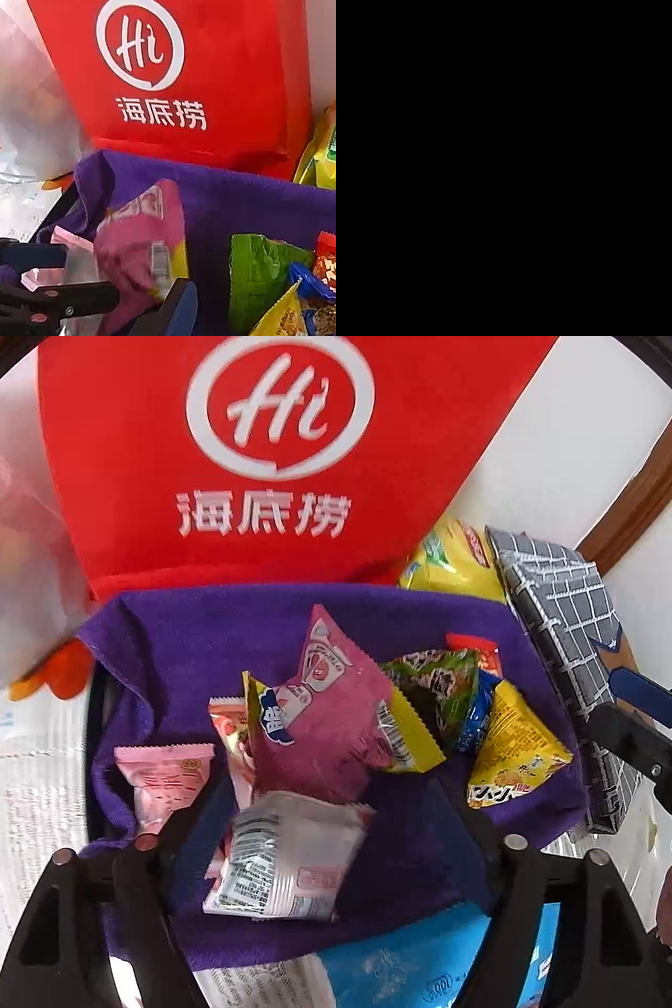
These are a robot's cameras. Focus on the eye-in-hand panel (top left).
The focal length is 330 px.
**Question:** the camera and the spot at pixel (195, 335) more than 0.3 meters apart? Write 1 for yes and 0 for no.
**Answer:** 0

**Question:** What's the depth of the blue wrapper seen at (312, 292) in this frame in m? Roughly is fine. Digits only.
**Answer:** 0.17

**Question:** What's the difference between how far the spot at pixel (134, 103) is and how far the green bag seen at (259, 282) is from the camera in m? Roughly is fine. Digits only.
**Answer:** 0.10

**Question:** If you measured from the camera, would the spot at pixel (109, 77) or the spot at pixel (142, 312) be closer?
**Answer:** spot at pixel (142, 312)

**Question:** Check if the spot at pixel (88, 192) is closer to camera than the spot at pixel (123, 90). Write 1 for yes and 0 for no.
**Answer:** 0

